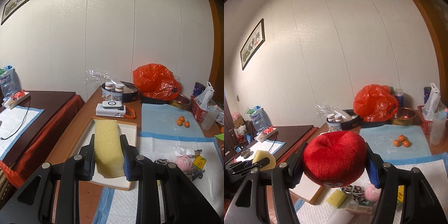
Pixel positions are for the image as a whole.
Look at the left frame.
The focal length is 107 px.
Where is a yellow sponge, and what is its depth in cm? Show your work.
Position in the image: (107, 146)
Edges: (94, 149), (121, 148)
Apparent size = √((121 − 94)² + (149 − 148)²) = 27 px
True size ≈ 2.4 cm
Depth = focal length × true size ÷ apparent size = 107 × 2.4 ÷ 27 = 9.5 cm
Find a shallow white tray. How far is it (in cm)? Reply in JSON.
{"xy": [128, 130], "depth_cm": 45.9}
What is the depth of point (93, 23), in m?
0.629
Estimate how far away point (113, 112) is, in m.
0.524
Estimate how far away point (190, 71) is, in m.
0.661
